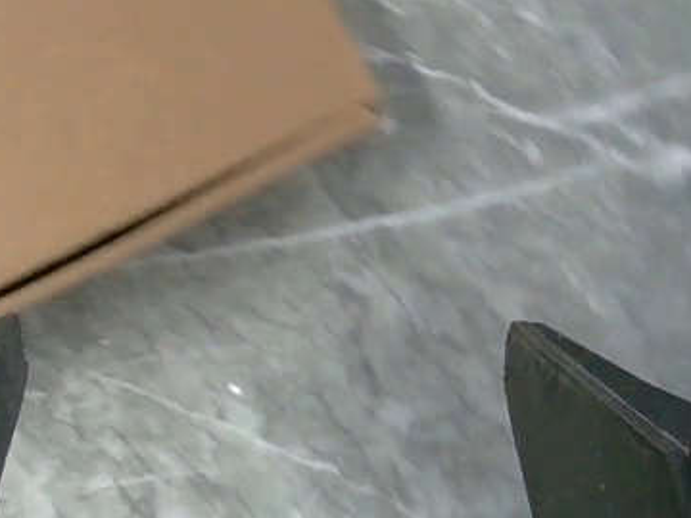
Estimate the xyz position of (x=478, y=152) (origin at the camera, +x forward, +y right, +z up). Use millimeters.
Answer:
(304, 48, 39)

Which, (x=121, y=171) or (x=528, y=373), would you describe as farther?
(x=121, y=171)

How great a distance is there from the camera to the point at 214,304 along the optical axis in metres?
0.291

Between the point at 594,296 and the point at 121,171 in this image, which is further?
the point at 594,296

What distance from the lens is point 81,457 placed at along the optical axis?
0.935 feet

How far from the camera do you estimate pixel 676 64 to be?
31.5cm

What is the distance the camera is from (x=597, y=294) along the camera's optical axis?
1.023 feet

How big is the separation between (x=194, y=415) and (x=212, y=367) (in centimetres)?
1.8

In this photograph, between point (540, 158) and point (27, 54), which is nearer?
point (27, 54)

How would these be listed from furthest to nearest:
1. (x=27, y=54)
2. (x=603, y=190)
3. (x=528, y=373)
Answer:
1. (x=603, y=190)
2. (x=27, y=54)
3. (x=528, y=373)

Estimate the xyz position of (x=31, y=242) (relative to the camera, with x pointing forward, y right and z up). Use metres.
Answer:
(0.221, -0.085, 0.004)

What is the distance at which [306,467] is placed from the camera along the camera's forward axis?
297mm

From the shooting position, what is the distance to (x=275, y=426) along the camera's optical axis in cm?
29.5

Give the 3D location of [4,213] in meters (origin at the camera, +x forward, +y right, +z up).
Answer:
(0.220, -0.092, 0.012)

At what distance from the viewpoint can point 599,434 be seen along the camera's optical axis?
10.5 centimetres

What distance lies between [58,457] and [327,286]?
0.110 m

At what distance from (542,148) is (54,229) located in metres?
0.176

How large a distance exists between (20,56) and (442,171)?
0.492 feet

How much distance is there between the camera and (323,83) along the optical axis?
9.11 inches

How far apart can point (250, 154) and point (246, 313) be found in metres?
0.080

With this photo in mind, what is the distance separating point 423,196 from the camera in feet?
0.989

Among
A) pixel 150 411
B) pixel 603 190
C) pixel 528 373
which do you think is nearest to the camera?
pixel 528 373

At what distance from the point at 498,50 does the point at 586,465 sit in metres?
0.221
